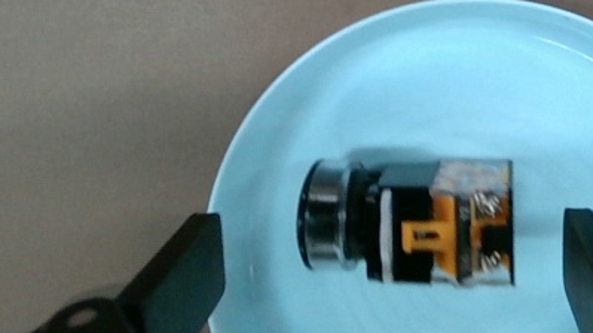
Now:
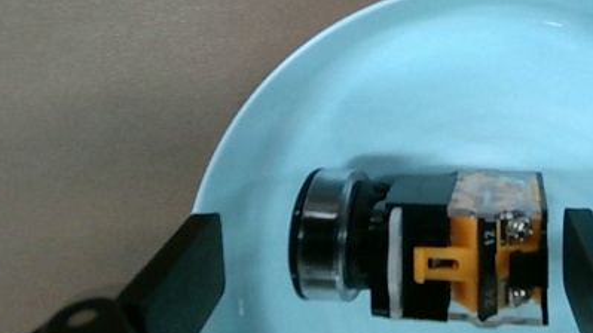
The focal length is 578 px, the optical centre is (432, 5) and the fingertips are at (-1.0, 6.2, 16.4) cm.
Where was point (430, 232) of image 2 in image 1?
[415, 209]
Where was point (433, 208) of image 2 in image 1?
[417, 190]
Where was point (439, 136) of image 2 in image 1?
[424, 130]
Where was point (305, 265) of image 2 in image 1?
[311, 239]
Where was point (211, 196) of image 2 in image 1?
[228, 182]
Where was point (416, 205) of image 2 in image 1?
[403, 188]
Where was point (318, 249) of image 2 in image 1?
[322, 226]
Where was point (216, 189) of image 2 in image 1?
[231, 176]
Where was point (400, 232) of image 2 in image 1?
[390, 210]
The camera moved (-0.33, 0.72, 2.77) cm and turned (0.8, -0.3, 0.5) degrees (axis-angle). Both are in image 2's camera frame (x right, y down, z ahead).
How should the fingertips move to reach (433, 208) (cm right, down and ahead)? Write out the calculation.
Match in image 1: (417, 190)
Lens distortion: small
Without the rotation = (417, 190) rotated by (-0.8, 0.3, -0.5) degrees = (422, 199)
Parallax in x = 422 - 433 = -11 px
Pixels from centre = 422 - 432 = -10 px
Depth = (focal length * move right - pixels from centre * move ahead) / parallax = (578 * (-0.33) - (-10) * 2.77) / (-11) = (-190.74 - (-27.7)) / (-11) = -163.04 / (-11) = 14.8 cm
Right of the camera = (x - centre x) * depth / focal length = (433 - 432) * 14.8 / 578 = 0.0 cm
Down from the camera = (y - centre y) * depth / focal length = (208 - 5) * 14.8 / 578 = 5.2 cm
From the fingertips = (right, down, depth) - fingertips = (0.0, 5.2, 14.8) - (-1.0, 6.2, 16.4) = (1.0, -1.0, -1.6) cm
Between the fingers? maybe
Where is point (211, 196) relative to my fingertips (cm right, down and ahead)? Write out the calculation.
Match in image 1: (228, 182)
Lens distortion: small
Without the rotation = (228, 182) rotated by (-0.8, 0.3, -0.5) degrees = (232, 192)
Parallax in x = 232 - 211 = 21 px
Pixels from centre = 232 - 432 = -200 px
Depth = (focal length * move right - pixels from centre * move ahead) / parallax = (578 * (-0.33) - (-200) * 2.77) / 21 = (-190.74 - (-554)) / 21 = 363.26 / 21 = 17.3 cm
Right of the camera = (x - centre x) * depth / focal length = (211 - 432) * 17.3 / 578 = -6.6 cm
Down from the camera = (y - centre y) * depth / focal length = (196 - 5) * 17.3 / 578 = 5.7 cm
From the fingertips = (right, down, depth) - fingertips = (-6.6, 5.7, 17.3) - (-1.0, 6.2, 16.4) = (-5.6, -0.5, 0.9) cm
Between the fingers? no
